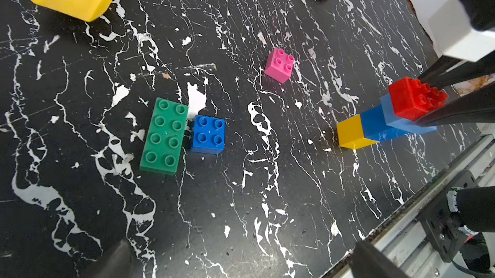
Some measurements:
Seen in this image, does the pink brick near (279, 68) lie right or left of the gripper?
Right
For the green brick near (163, 145) and the light blue block near (394, 121), which is closer to the gripper's fingertips?
The green brick
The light blue block near (394, 121) is the goal: which vertical direction on screen gets the pink brick near (279, 68) there?
Down
